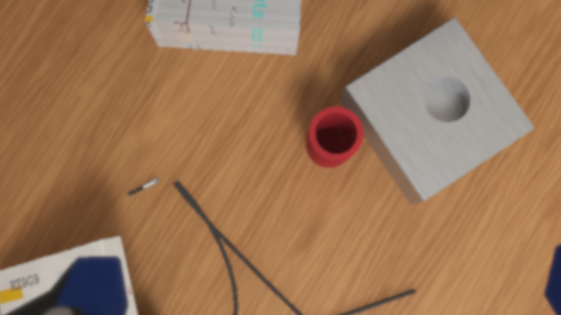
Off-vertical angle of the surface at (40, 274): 60°
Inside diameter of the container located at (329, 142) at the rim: 2.6 centimeters
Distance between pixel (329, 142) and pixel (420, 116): 6.5 centimeters
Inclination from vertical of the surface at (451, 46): 90°
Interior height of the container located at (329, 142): 4.3 centimeters
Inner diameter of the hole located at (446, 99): 3.0 centimeters
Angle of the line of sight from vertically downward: 8°
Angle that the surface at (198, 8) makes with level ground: 21°
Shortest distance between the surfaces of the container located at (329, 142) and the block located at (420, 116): 0.7 centimeters
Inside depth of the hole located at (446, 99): 1.6 centimeters
